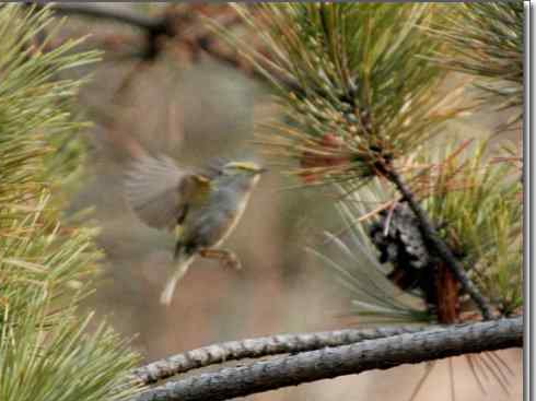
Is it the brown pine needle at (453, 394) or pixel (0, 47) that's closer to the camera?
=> pixel (0, 47)
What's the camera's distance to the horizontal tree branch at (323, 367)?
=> 99.2 cm
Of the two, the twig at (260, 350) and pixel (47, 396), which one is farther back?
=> the twig at (260, 350)
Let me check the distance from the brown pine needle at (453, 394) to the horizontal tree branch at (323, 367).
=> 20.4 cm
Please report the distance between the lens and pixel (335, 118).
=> 111.2 cm
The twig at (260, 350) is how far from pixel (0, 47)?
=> 26.0 cm
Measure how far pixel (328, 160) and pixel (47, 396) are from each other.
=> 30.0 cm
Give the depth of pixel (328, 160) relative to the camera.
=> 112.8 cm
